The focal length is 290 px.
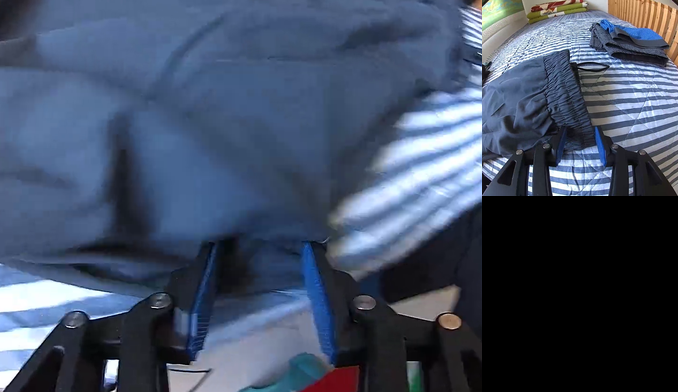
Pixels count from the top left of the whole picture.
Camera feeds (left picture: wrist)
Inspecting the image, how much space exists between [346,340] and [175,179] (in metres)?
0.07

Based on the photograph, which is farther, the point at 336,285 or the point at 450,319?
the point at 336,285

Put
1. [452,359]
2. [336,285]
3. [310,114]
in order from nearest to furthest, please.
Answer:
[452,359], [336,285], [310,114]

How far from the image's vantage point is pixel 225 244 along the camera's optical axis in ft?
0.34

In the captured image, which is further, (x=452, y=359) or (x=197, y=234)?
(x=197, y=234)

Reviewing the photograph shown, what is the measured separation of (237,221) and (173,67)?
0.07m

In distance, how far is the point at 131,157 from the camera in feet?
0.31

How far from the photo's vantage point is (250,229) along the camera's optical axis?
102 millimetres

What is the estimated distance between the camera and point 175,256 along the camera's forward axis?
10.0cm

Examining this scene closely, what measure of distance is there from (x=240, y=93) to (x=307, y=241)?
63mm

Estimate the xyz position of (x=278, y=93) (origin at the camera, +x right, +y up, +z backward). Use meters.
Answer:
(0.015, 0.041, -0.111)

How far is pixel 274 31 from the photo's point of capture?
0.12 metres

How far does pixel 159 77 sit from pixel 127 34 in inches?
1.16

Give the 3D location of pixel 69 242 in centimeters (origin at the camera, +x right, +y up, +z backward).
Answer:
(-5.8, -1.7, -8.7)

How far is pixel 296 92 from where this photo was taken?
0.368 ft

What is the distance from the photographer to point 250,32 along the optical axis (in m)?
0.12

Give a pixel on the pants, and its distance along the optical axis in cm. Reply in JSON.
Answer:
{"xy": [166, 59], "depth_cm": 10.7}

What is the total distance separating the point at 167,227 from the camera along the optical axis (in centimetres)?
9.8
